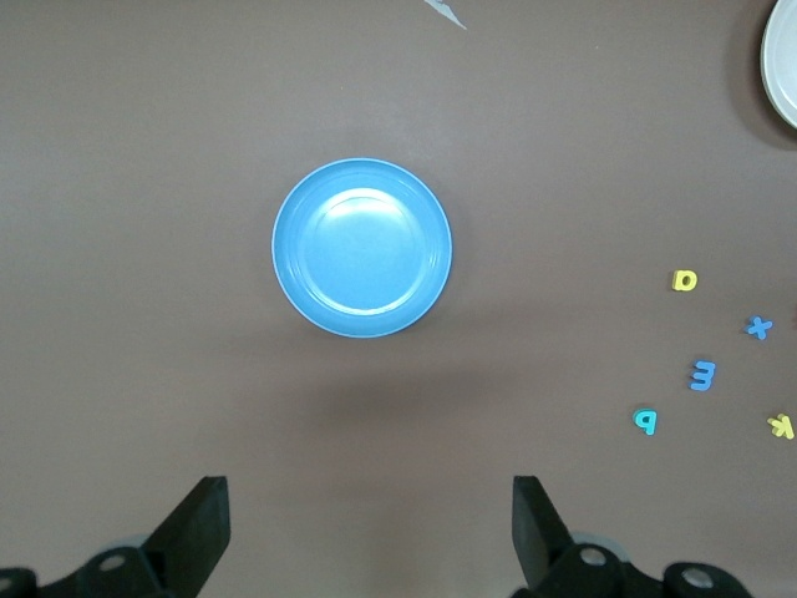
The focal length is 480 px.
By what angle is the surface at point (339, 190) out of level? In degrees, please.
7

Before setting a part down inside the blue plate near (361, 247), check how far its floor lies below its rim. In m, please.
0.016

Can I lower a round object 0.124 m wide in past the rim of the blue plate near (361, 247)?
yes

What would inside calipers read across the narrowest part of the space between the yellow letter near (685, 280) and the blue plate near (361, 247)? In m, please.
0.266

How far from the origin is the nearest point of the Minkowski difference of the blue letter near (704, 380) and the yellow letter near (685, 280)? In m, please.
0.091

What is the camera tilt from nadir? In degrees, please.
9

